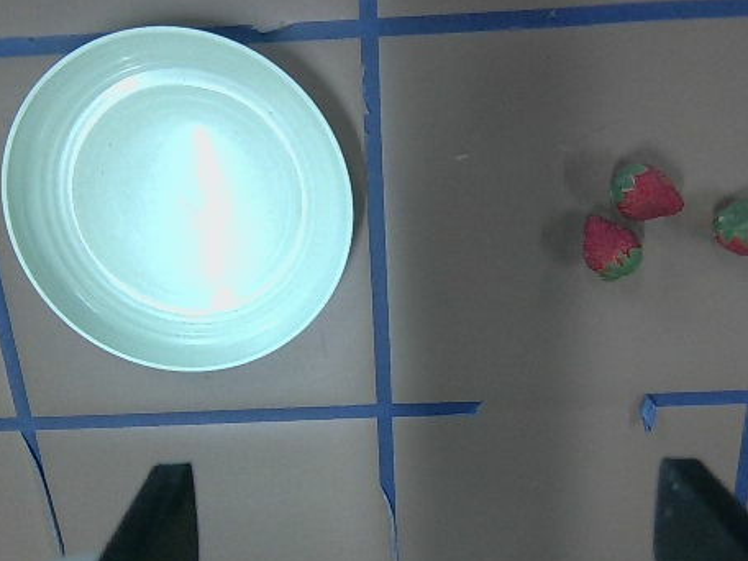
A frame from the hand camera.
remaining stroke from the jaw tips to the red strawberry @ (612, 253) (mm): 282
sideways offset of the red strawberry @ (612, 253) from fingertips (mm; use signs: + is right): +119
